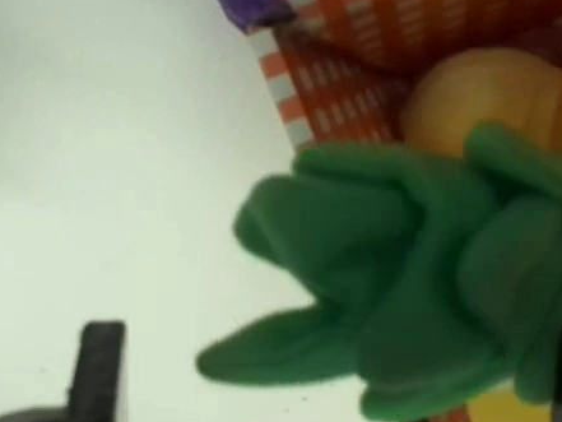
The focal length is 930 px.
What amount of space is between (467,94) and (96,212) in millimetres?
138

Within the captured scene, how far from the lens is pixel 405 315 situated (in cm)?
14.9

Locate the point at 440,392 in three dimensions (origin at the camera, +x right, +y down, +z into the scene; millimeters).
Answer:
(25, 29, 154)

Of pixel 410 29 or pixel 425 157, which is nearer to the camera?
pixel 425 157

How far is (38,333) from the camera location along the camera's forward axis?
33.2cm

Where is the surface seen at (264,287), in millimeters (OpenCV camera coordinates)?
(-6, 26, 320)

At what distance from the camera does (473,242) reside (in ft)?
0.503

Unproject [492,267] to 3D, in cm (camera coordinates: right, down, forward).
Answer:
(3.3, 0.9, 15.2)

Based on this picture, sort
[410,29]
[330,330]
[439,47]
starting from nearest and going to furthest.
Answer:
[330,330], [410,29], [439,47]

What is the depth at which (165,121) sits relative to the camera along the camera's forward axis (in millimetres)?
313

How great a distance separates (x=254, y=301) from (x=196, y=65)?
3.23 inches

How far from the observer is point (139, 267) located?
0.323 m

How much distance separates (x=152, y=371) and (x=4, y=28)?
0.429 ft

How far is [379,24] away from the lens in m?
0.228

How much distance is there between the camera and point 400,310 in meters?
0.149

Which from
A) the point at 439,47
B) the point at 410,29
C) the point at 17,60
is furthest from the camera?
the point at 17,60

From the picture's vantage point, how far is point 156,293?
32.4 cm

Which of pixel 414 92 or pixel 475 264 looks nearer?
pixel 475 264

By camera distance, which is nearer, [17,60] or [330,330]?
[330,330]

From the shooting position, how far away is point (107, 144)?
0.317 metres

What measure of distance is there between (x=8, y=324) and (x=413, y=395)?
21.6 cm

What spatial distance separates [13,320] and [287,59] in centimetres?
17.3

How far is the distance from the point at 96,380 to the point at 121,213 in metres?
0.190
